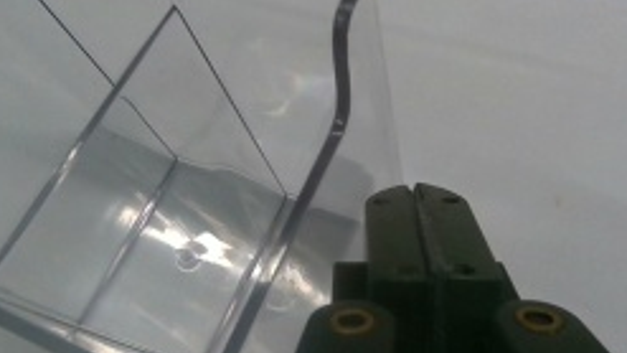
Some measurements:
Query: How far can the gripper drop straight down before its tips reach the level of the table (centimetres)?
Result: 4 centimeters
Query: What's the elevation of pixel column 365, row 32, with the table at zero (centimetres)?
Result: 0 centimeters
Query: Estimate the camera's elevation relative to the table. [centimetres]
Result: 15 centimeters
